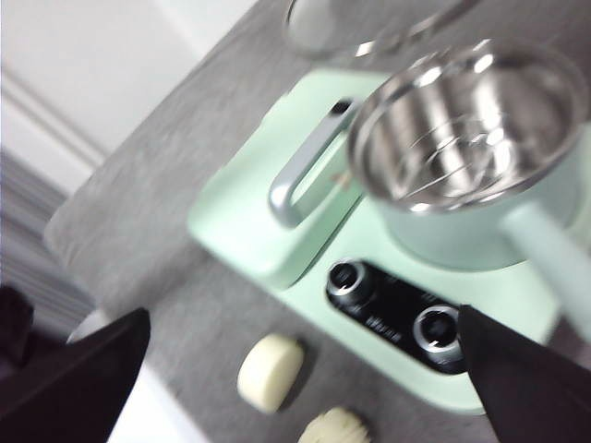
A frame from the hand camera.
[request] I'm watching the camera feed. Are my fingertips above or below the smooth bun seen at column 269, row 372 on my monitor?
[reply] Above.
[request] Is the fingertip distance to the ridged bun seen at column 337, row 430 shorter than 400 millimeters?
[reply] Yes.
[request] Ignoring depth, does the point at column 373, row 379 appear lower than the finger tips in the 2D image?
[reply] Yes.
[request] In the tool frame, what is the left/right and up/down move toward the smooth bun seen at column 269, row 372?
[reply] Left by 30 millimeters, down by 180 millimeters.
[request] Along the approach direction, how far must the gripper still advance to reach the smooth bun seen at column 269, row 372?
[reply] 183 millimeters.
